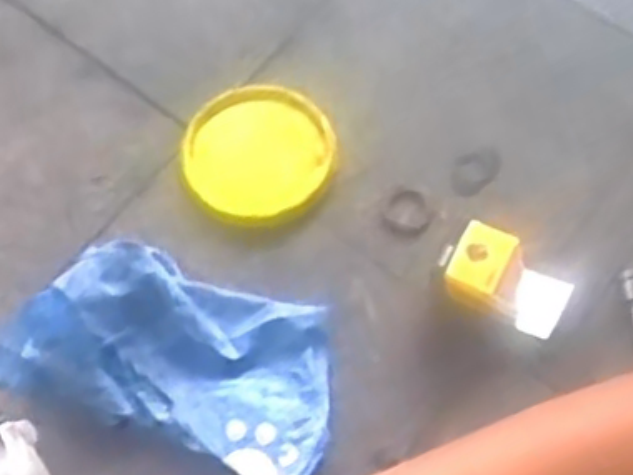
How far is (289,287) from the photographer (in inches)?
32.08

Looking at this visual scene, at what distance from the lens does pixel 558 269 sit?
818 mm

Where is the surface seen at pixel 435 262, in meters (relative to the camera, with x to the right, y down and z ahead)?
(0.089, 0.019, 0.782)

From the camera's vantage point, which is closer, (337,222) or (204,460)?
(204,460)

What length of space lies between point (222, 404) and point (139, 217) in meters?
0.17

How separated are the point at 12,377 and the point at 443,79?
411mm

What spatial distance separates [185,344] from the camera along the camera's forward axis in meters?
0.76

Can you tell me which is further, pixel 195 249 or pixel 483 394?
pixel 195 249

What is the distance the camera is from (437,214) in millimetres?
810

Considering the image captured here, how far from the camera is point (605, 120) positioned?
32.26 inches

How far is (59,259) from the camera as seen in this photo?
82.5 centimetres

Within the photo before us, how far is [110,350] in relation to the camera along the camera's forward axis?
29.34 inches

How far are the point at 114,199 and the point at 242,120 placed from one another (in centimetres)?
12.0

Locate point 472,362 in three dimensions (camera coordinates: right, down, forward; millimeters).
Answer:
(114, 91, 760)

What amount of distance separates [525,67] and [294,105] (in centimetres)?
19.0

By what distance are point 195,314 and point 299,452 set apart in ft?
0.41

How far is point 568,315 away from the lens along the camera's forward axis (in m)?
0.76

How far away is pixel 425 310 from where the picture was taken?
0.78m

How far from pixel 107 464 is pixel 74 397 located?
0.05 m

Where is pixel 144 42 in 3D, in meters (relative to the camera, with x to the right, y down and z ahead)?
(-0.147, -0.166, 0.904)

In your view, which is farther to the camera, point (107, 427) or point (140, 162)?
point (140, 162)
